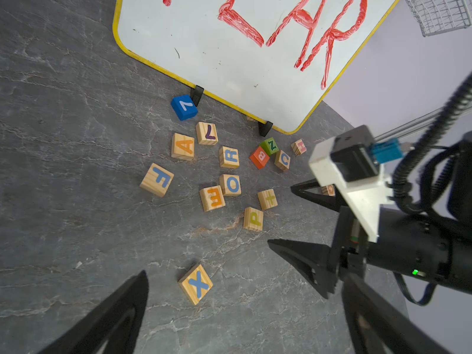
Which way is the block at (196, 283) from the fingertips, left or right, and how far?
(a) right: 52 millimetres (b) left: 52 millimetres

(b)

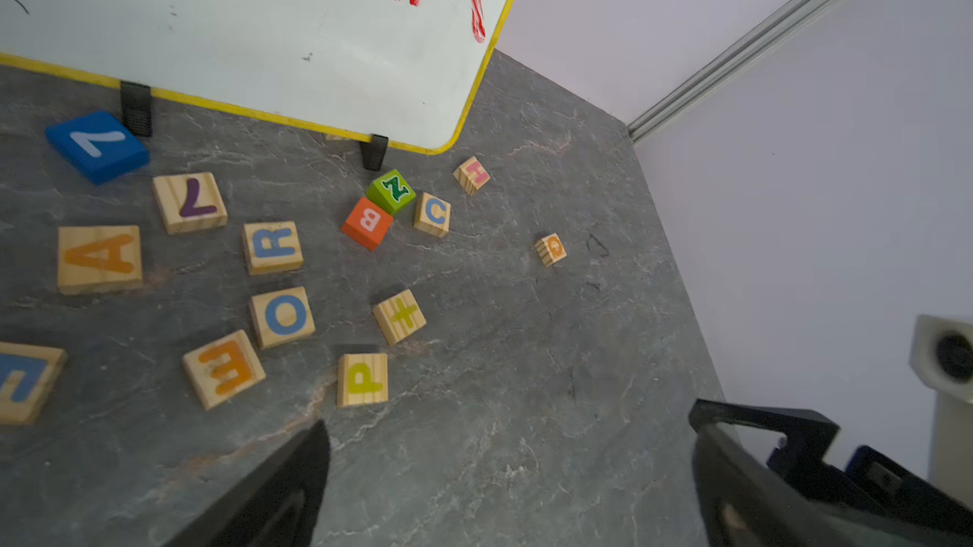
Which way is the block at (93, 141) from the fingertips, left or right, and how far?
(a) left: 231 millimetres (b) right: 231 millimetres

(a)

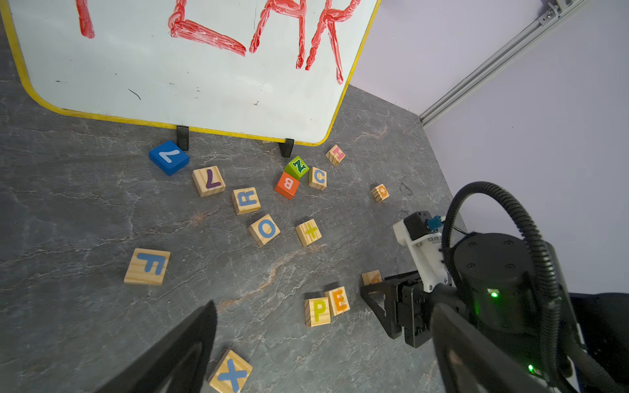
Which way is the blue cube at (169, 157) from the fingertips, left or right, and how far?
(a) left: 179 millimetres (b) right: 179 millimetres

(a)

